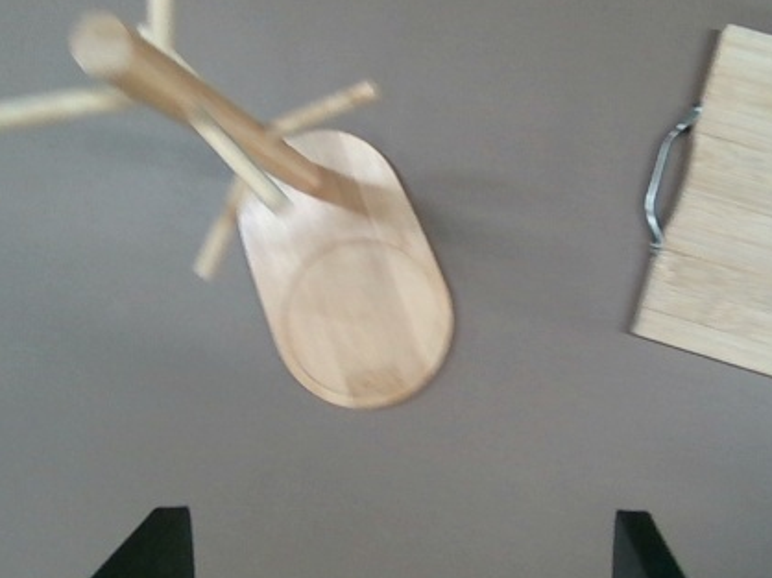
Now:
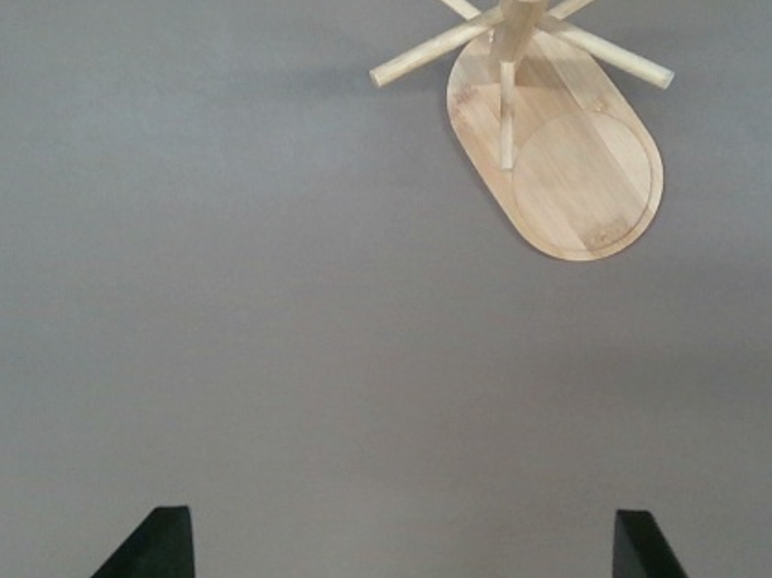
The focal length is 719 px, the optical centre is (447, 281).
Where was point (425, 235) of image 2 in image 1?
[187, 332]
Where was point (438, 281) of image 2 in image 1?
[188, 385]
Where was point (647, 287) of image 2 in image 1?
[409, 454]
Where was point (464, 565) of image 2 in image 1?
out of view
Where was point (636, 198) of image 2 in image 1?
[415, 351]
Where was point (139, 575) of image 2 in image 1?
on the gripper
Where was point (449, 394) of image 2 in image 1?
hidden
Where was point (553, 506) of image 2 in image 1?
out of view
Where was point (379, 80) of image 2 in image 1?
out of view
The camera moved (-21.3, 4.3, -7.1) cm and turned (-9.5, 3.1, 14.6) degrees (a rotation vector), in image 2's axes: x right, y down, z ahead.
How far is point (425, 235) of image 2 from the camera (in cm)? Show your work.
Match in image 1: (187, 332)
Lens distortion: small
Corrected for the turn = (187, 332) rotated by (9.5, -3.1, -14.6) degrees = (151, 284)
Disparity in x = 151 - 425 = -274 px
Pixels from centre = 151 - 447 = -296 px
Depth = (focal length × move right - pixels from centre × move ahead) / disparity = (719 × (-21.3) - (-296) × (-7.1)) / (-274) = (-15314.7 - 2101.6) / (-274) = -17416.3 / (-274) = 63.6 cm
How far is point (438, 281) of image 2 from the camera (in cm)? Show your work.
Match in image 1: (188, 385)
Lens distortion: small
Corrected for the turn = (188, 385) rotated by (9.5, -3.1, -14.6) degrees = (168, 334)
Disparity in x = 168 - 438 = -270 px
Pixels from centre = 168 - 447 = -279 px
Depth = (focal length × move right - pixels from centre × move ahead) / disparity = (719 × (-21.3) - (-279) × (-7.1)) / (-270) = (-15314.7 - 1980.9) / (-270) = -17295.6 / (-270) = 64.1 cm
